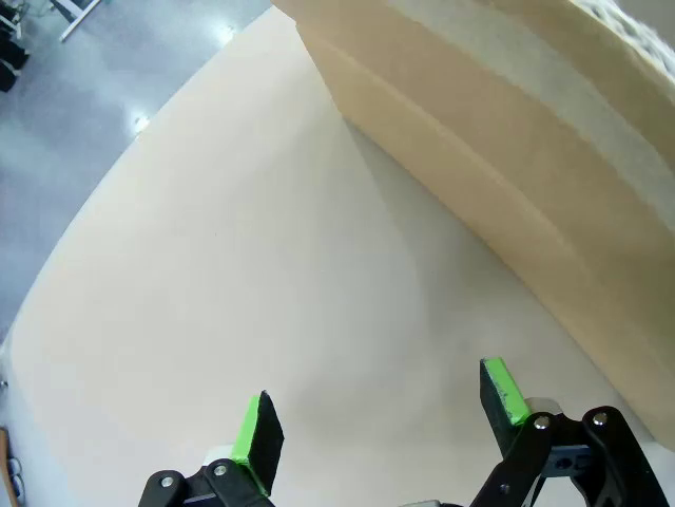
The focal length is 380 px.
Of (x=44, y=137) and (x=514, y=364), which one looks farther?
(x=44, y=137)

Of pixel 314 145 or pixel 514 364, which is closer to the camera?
pixel 514 364

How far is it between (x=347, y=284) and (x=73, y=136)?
6.719ft

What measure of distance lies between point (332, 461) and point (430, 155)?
20.5 centimetres

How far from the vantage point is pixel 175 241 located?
290 millimetres

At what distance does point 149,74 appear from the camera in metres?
1.523

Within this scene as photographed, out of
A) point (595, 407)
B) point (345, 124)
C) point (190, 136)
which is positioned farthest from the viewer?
point (190, 136)

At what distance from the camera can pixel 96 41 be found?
1722 mm

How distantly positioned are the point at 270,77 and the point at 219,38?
4.891 feet

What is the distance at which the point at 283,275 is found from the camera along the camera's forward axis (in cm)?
26.4

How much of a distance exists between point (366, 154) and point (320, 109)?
0.054 m

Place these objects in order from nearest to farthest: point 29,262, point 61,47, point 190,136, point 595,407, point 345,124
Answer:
1. point 595,407
2. point 345,124
3. point 190,136
4. point 29,262
5. point 61,47

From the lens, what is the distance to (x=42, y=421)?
0.316 m

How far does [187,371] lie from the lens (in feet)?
0.897

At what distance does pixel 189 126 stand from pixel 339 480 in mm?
306

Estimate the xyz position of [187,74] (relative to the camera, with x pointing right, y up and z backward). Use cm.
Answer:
(-64.6, 80.1, -145.4)

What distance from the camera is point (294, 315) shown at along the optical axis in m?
0.258

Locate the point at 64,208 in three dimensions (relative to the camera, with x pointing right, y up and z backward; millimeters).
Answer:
(-1325, 241, -1536)

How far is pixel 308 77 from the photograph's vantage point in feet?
0.920

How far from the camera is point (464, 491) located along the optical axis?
0.702 feet

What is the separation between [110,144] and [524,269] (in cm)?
182.6

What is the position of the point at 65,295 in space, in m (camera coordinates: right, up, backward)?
(-0.273, -0.038, -0.319)

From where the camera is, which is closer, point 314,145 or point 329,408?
point 329,408
